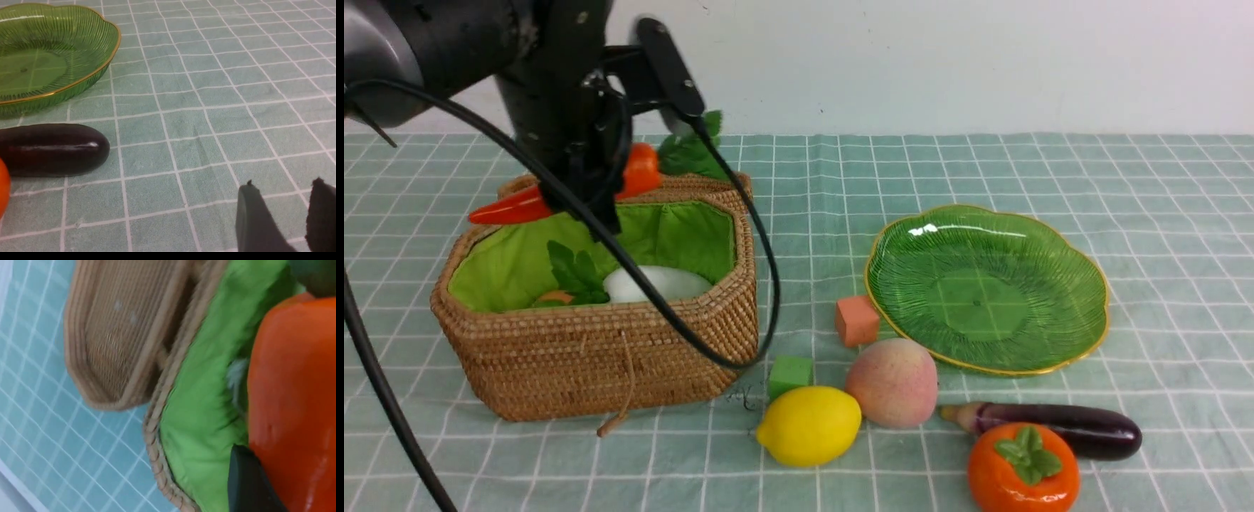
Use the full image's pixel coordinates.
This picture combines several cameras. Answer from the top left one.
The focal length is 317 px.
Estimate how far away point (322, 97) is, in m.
0.37
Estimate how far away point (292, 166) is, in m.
0.29
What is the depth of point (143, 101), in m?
0.36
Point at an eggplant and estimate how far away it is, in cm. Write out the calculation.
Position in the image: (42, 149)
Edges: (28, 125), (28, 177)
Span in the image = 177 − 125 = 52 px
Physical span ≈ 4.4 cm
Distance from the camera = focal length × physical span / span in the image = 317 × 4.4 / 52 = 26.8 cm
